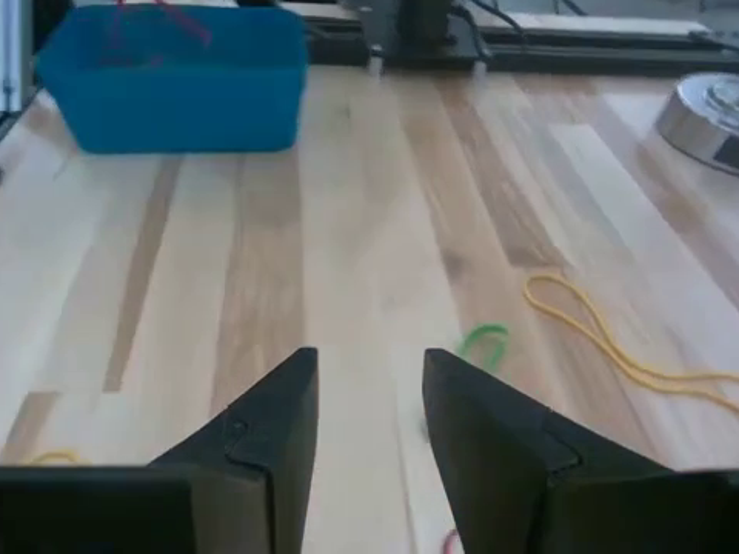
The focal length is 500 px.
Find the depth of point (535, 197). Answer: 38 centimetres or so.
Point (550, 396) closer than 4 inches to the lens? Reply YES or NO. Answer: NO
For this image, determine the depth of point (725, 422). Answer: Depth: 26 centimetres.
